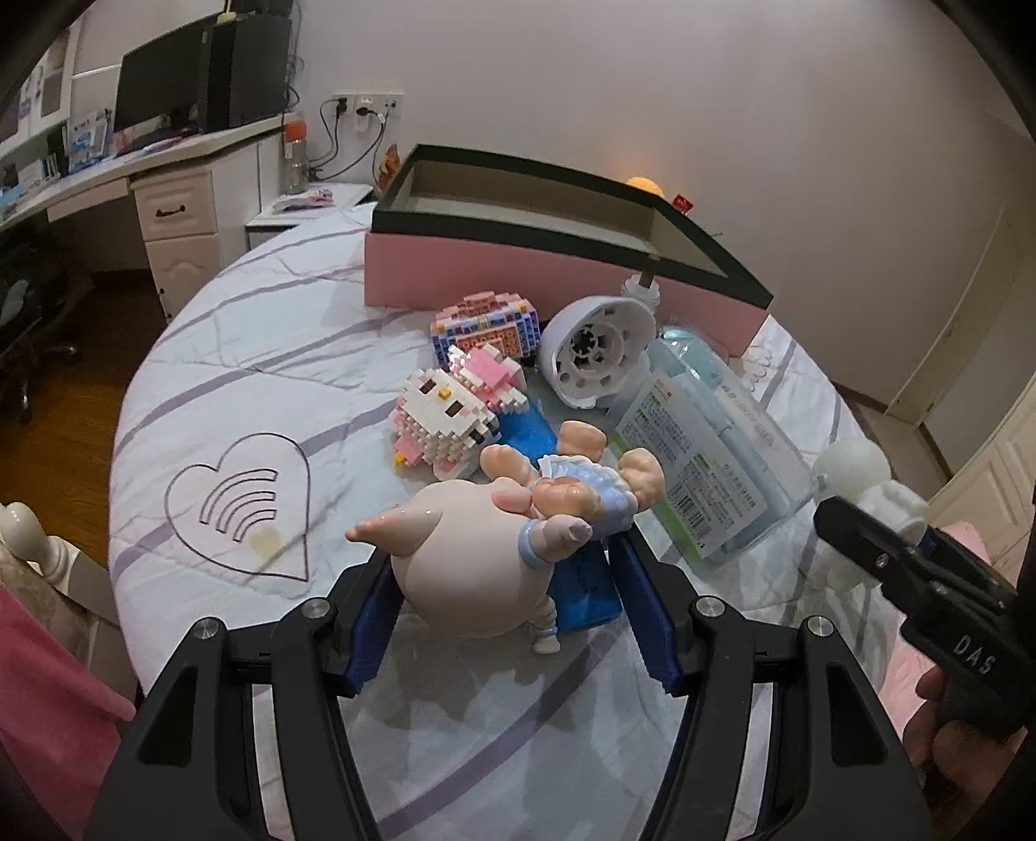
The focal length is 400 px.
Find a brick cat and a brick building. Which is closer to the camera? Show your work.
Brick cat: pixel (447, 414), depth: about 14.0 cm
Brick building: pixel (489, 323), depth: about 17.2 cm
Depths: 14.0 < 17.2
Answer: brick cat
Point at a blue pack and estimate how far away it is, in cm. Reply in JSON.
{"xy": [531, 434], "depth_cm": 15.2}
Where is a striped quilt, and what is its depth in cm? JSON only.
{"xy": [259, 387], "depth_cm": 15.7}
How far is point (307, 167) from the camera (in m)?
1.038
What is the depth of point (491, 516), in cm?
8.8
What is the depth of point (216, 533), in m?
0.110
